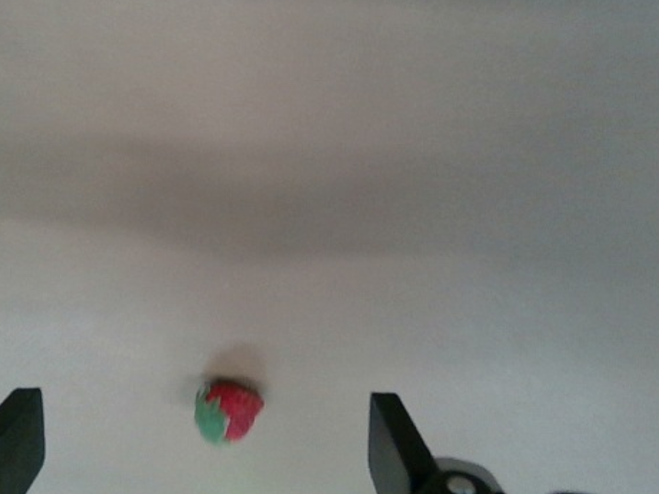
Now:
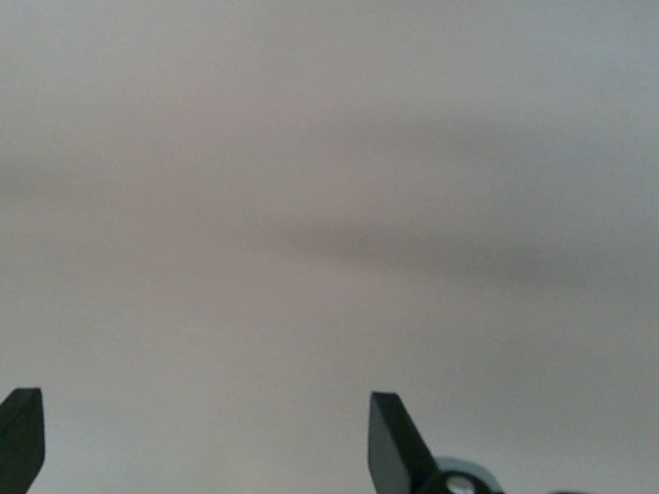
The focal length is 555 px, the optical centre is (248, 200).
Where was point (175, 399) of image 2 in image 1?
[178, 447]
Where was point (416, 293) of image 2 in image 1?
[639, 285]
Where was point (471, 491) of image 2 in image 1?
on the gripper
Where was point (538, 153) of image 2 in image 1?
out of view
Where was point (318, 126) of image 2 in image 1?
out of view
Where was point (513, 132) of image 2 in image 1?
out of view
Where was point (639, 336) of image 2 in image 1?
out of view
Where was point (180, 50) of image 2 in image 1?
out of view
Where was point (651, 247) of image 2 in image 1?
out of view
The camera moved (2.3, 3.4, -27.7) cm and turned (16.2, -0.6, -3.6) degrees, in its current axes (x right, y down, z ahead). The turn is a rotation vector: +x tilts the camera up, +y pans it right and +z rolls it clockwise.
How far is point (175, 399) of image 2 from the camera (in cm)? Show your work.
Match in image 1: (178, 447)
Lens distortion: small
Without the rotation = (178, 447) rotated by (-16.2, 0.6, 3.6) degrees = (147, 662)
Parallax in y = 662 - 399 = 263 px
Pixels from centre = 662 - 200 = 462 px
Depth = (focal length * move down - pixels from centre * move ahead) / parallax = (555 * 3.4 - 462 * (-27.7)) / 263 = (1887 - (-12797.4)) / 263 = 14684.4 / 263 = 55.8 cm
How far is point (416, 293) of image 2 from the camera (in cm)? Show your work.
Match in image 1: (639, 285)
Lens distortion: small
Without the rotation = (639, 285) rotated by (-16.2, 0.6, 3.6) degrees = (675, 488)
Parallax in x = 675 - 416 = 259 px
Pixels from centre = 675 - 248 = 427 px
Depth = (focal length * move right - pixels from centre * move ahead) / parallax = (555 * 2.3 - 427 * (-27.7)) / 259 = (1276.5 - (-11827.9)) / 259 = 13104.4 / 259 = 50.6 cm
